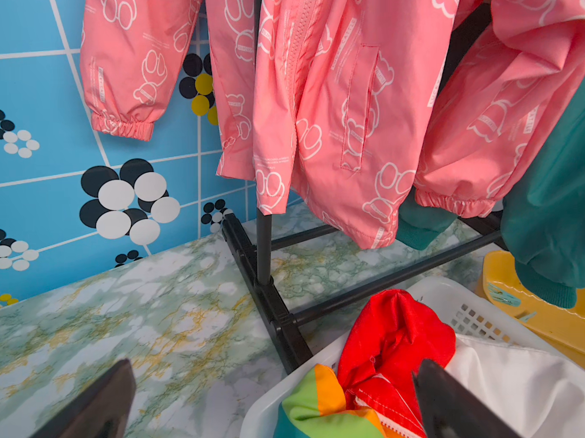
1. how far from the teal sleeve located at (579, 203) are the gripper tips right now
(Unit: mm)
341 mm
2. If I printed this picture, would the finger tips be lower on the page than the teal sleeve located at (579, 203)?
yes
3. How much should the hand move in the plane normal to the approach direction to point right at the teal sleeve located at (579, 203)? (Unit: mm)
right: 289 mm / down: 26 mm
